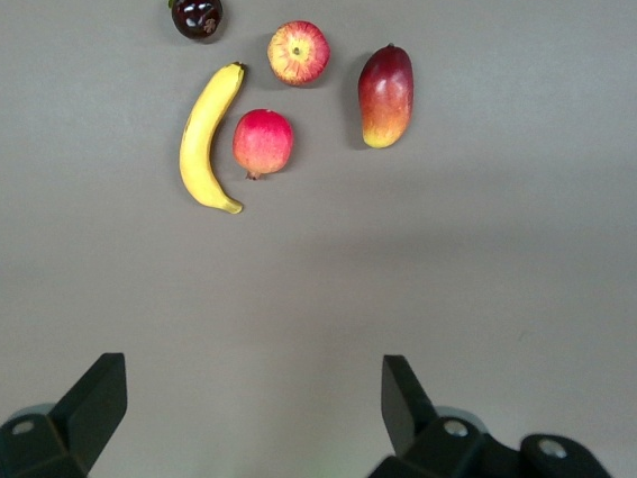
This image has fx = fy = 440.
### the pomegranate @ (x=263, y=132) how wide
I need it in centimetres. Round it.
Approx. 7 cm

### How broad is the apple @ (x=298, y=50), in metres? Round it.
Approx. 0.07 m

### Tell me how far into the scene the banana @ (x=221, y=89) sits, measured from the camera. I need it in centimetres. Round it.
Approx. 53 cm

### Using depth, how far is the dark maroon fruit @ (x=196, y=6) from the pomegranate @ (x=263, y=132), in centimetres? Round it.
Approx. 16 cm

